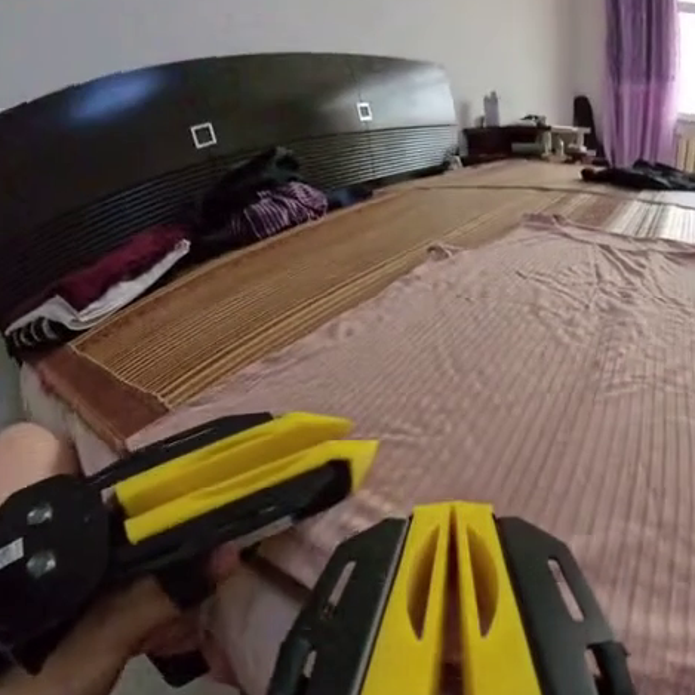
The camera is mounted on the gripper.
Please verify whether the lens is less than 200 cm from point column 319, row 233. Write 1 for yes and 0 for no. 1
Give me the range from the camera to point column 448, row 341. approx. 37.0 cm
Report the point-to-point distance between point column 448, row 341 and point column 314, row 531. approx. 22.1 cm
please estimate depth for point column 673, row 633 approx. 10.5 cm
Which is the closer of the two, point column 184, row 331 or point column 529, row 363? point column 529, row 363
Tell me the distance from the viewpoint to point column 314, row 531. approx. 20.8 cm
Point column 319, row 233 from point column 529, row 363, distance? approx. 66.9 cm
